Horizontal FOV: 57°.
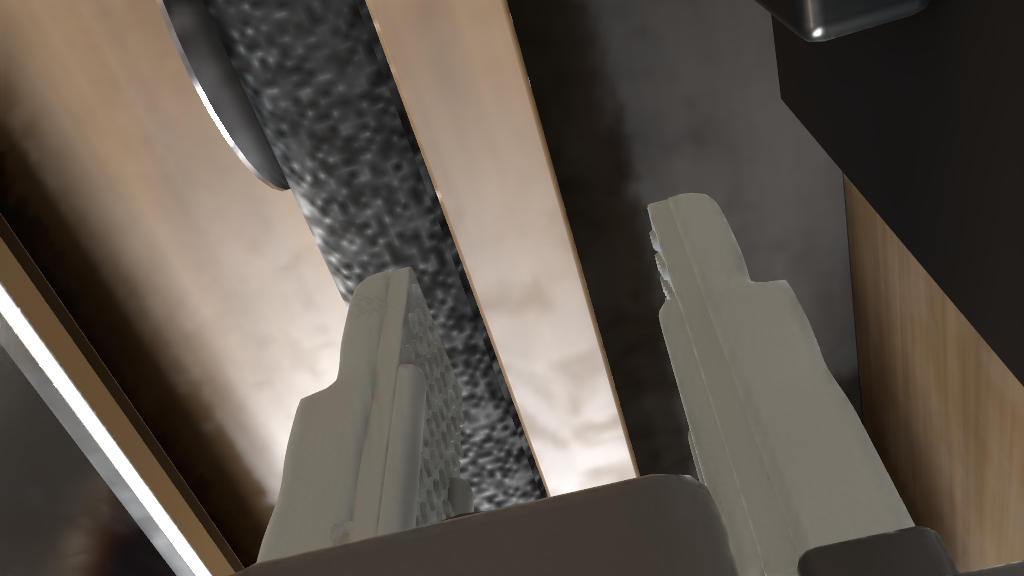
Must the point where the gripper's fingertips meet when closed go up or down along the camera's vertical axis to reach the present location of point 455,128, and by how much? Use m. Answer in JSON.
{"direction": "up", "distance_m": 0.041}

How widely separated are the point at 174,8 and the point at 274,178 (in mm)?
61

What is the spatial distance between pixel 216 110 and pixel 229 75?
24 millimetres

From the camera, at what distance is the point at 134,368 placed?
0.503 meters

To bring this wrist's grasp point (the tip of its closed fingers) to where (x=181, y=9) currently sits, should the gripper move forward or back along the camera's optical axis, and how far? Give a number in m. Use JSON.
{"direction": "forward", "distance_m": 0.090}

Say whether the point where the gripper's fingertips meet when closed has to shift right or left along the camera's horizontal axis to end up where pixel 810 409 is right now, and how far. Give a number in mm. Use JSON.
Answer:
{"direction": "right", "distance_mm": 25}

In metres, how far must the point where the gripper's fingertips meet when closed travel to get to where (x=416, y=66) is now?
0.085

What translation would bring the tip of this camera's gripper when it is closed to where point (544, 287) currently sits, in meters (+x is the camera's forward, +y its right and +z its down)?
(0.098, 0.003, -0.003)

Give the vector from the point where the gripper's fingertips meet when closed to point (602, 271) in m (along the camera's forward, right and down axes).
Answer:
(0.474, 0.054, -0.014)

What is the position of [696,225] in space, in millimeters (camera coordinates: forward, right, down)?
(137, 27, -9)

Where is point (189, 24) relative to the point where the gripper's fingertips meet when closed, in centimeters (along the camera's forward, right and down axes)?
(9.3, -9.1, -7.2)

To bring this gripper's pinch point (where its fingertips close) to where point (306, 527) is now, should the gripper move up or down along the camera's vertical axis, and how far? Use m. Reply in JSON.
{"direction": "down", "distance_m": 0.024}

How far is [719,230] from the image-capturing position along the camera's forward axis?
13.5 centimetres

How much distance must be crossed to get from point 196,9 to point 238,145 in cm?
3.9

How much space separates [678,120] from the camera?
57.5 cm

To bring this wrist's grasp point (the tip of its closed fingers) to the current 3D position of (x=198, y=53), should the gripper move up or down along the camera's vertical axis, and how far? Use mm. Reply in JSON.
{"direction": "up", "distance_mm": 65}

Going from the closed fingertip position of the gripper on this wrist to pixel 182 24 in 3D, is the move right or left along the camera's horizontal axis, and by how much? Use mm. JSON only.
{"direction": "left", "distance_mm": 91}

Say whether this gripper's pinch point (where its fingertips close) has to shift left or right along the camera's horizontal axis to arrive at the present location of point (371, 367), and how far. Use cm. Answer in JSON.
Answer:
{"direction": "left", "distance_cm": 2.5}

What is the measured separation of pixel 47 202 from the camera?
445mm

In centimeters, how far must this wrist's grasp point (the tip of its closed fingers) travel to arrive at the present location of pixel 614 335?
51.0
